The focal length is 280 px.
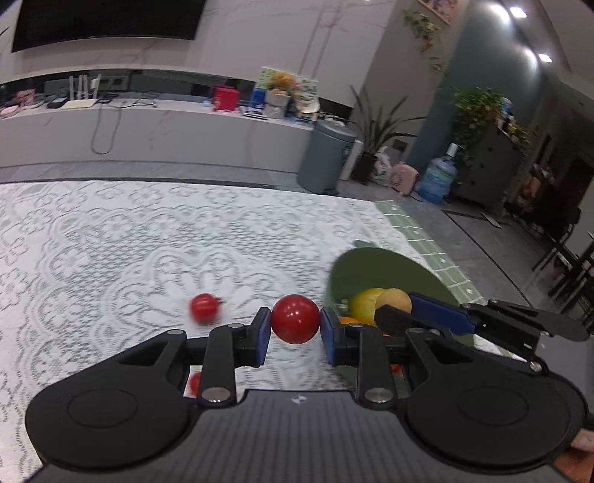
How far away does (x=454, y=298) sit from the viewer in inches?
12.59

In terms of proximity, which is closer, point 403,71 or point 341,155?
point 341,155

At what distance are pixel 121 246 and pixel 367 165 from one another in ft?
6.126

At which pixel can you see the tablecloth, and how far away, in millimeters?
(111,238), 321 millimeters

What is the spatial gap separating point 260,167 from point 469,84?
2145mm

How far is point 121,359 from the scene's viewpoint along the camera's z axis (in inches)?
2.74

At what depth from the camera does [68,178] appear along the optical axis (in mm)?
997

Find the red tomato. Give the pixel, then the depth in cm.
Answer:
(295, 318), 14.5 cm

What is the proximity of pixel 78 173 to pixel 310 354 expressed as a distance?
1.457 m

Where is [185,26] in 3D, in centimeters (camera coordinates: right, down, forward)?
(-59.4, -116.6, 101.4)

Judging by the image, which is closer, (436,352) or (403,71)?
(436,352)

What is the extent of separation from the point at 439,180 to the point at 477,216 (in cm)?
90.6

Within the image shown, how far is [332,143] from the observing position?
142.5 centimetres

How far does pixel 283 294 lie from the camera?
34.9 cm

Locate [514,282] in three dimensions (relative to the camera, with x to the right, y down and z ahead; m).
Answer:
(1.689, 0.268, 1.665)

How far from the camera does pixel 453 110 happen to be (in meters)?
2.061

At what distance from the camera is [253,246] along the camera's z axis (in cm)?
40.4

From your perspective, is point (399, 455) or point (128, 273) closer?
point (399, 455)

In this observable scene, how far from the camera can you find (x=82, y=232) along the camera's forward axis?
306mm
